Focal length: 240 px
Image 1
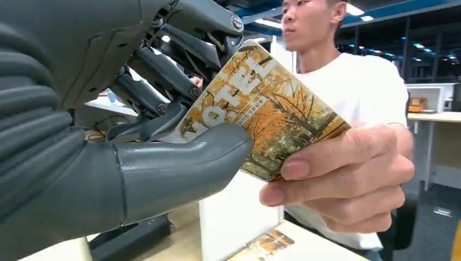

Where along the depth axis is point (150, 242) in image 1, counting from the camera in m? 0.423
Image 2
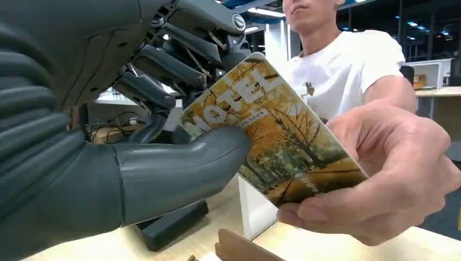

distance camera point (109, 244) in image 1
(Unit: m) 0.392
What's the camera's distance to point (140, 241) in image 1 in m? 0.411
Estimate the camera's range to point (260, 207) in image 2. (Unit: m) 0.414
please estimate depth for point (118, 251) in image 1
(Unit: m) 0.383
